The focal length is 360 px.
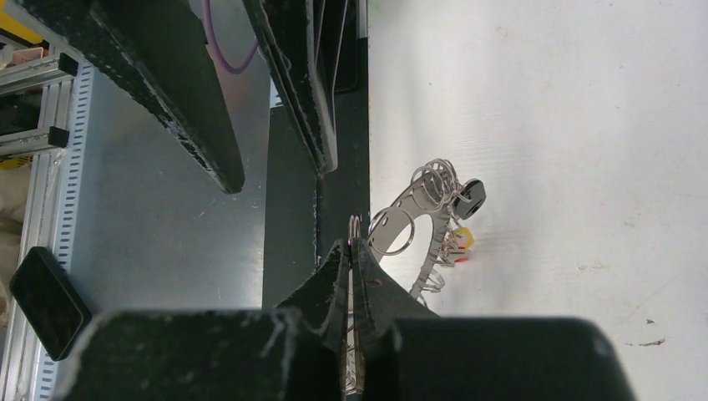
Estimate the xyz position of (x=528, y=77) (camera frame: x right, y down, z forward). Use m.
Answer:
(0.168, -0.122, 0.345)

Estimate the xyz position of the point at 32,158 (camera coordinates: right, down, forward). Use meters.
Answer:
(-0.544, -0.076, 0.603)

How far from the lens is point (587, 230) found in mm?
309

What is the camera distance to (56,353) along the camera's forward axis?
489 millimetres

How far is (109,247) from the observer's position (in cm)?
50.2

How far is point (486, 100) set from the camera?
35.5 centimetres

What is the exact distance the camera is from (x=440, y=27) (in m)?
0.384

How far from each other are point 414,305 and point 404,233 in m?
0.281

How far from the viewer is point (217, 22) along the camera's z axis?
1.633 ft

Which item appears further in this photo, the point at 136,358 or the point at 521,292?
the point at 521,292

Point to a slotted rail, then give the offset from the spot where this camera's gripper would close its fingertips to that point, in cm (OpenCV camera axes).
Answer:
[58,167], offset (-46.9, -7.5, 41.7)

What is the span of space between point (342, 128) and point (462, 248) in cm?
18.4

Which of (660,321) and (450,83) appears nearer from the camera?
(660,321)

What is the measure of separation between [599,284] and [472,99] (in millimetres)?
202

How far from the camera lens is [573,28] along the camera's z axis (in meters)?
0.338

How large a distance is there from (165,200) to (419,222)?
1.115 ft

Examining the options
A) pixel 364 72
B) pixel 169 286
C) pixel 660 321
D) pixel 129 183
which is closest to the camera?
pixel 660 321

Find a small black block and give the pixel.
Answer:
(45,301)

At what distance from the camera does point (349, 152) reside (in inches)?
15.64
